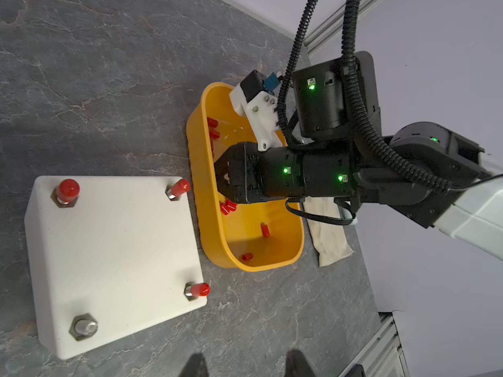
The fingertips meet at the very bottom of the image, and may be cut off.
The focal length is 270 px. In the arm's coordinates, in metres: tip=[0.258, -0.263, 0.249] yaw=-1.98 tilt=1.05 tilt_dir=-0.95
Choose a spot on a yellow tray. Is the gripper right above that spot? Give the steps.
Yellow tray: pixel (284, 242)
Where the gripper would land: (77, 343)
Gap right in the image ≈ 0.259 m
Gap up in the image ≈ 0.131 m
Image right, in the arm's axes = (cos(yaw), sin(yaw)) = (cos(-1.98), sin(-1.98)) = (-0.398, -0.917)
Image up, in the arm's axes = (-sin(yaw), cos(yaw)) = (0.917, -0.398)
Move = gap right × image right + gap up × image up = 0.259 × (-0.398, -0.917) + 0.131 × (0.917, -0.398) = (0.017, -0.290) m
Goal = tip + move = (0.258, -0.263) + (0.017, -0.290) = (0.275, -0.553) m
Length of the move = √(0.017² + (-0.290)²) = 0.290 m
Lined up (within 0.02 m)? 0.290 ≥ 0.02, so no
